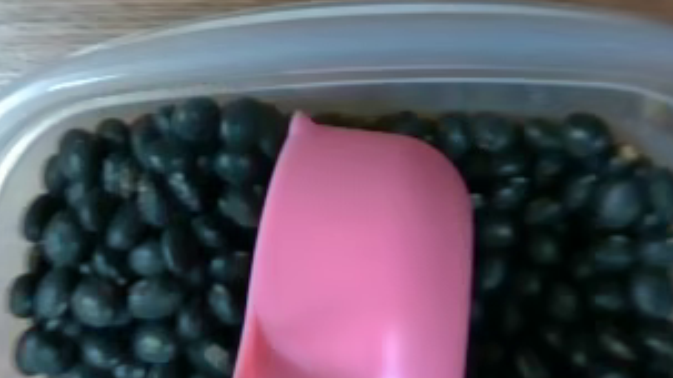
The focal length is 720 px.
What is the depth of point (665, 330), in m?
0.144
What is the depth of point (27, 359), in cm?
15.3
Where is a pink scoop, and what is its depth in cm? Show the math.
Position in the image: (352, 361)
Opposite edges: (250, 292), (467, 329)
Size in pixels = sqrt((467 - 250)^2 + (329 - 292)^2) = 220 px
Physical size: about 4.1 cm
Depth = focal length * physical size / size in pixels = 720 * 4.1 / 220 = 13.4 cm
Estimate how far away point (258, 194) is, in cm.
15.0
